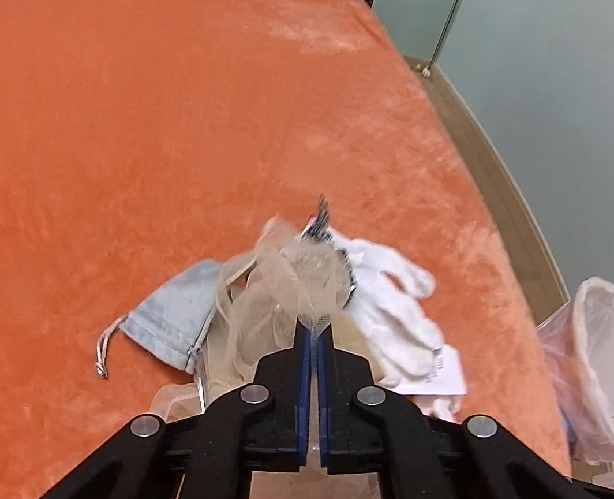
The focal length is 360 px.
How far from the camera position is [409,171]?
1.366 feet

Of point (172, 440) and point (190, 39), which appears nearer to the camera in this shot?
point (172, 440)

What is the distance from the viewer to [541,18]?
102.1 centimetres

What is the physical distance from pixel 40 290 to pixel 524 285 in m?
1.29

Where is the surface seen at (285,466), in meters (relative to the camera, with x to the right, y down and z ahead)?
(-0.005, 0.050, 0.071)

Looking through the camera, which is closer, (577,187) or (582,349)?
(582,349)

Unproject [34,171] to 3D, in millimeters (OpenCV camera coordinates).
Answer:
(-283, -76, 281)

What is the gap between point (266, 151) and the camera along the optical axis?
0.38m

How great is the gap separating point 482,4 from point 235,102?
176.3 cm

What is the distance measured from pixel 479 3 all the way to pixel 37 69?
1.96 metres

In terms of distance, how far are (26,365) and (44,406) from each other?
0.04 m

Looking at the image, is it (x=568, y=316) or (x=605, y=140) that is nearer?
(x=568, y=316)

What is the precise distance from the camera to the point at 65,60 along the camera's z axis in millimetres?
398

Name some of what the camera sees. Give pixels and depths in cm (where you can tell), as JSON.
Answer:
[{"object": "pale denim pouch", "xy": [173, 311], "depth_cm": 23.4}, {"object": "pale pink bag", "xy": [613, 364]}, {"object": "beige mesh bag", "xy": [277, 302]}]

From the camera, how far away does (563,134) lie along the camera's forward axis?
1021mm

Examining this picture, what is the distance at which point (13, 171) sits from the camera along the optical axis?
0.27 metres

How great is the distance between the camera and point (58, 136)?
31.4 centimetres

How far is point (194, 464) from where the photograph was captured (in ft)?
0.20
